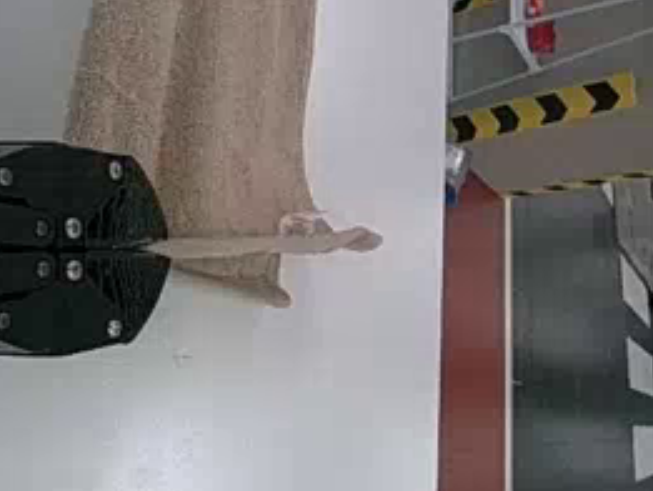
Would point (379,214) be farther from the viewpoint than the towel at (213,108)? Return JSON.
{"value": true}

How far off is point (248,289) from the towel at (213,108)? [millimeters] Return JSON.
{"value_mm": 97}

How far back is point (539,344) relative to point (161,131), as seen by the camera? [millimeters] Return JSON.
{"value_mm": 3101}

how about point (233,394), is it farther than 200 millimetres from the camera
Return JSON.
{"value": true}

Seen from the camera, which is farther off, point (248,289) or point (616,171)? Return JSON.
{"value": "point (616,171)"}

what's the real distance point (616,171) to point (539,344)
[millimeters] Return JSON.
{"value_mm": 1284}

Quick check: how far is point (454,472) from point (161,131)? [millimeters] Return JSON.
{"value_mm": 2400}

